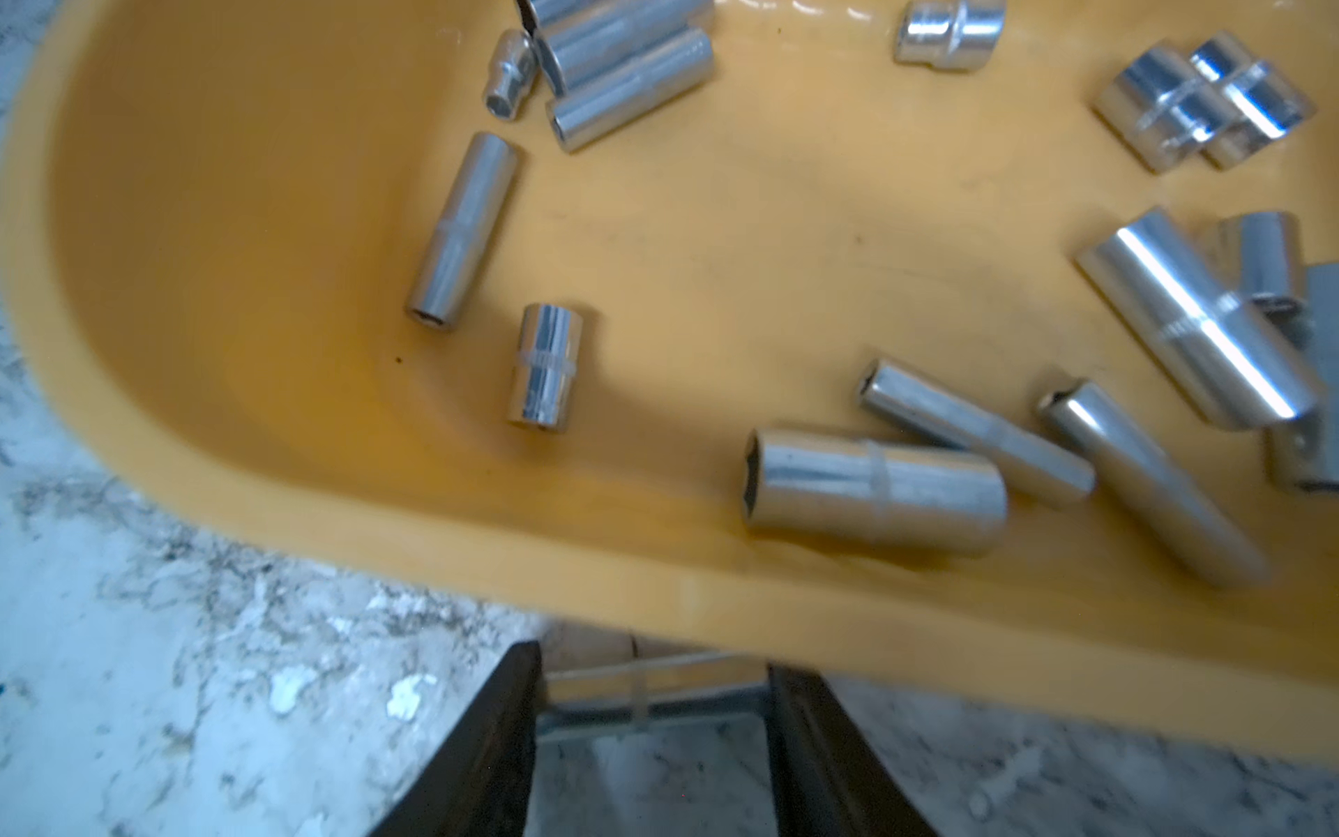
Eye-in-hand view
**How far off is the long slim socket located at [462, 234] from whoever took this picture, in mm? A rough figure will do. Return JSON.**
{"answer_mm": 111}

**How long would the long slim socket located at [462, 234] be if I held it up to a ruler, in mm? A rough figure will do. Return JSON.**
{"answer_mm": 48}

